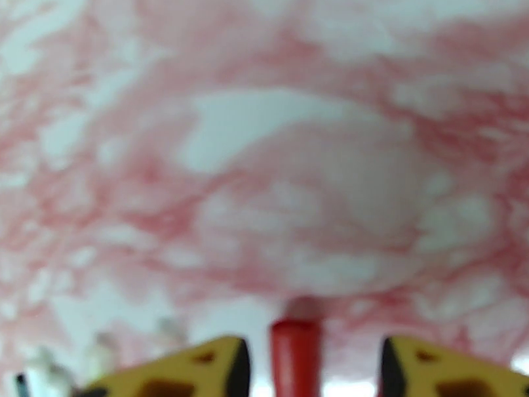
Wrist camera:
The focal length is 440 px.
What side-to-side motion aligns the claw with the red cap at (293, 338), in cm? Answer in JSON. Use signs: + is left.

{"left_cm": 1.0}

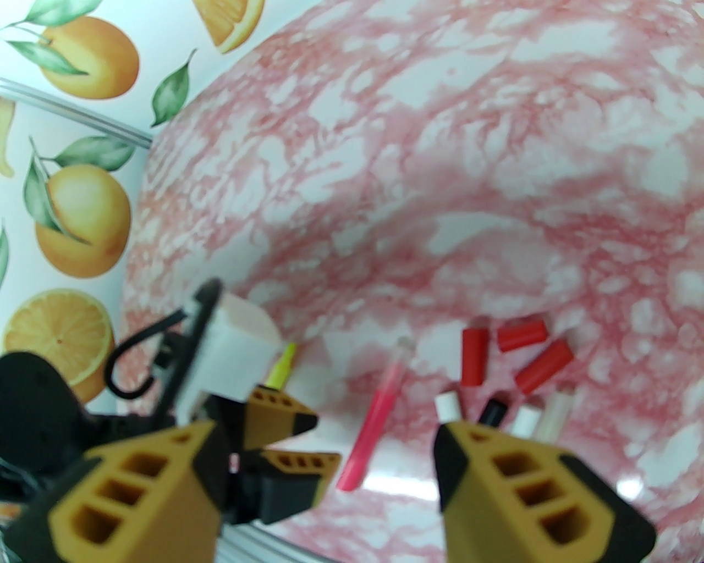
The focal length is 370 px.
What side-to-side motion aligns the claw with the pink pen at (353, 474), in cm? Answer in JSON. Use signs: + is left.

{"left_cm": -1.5}

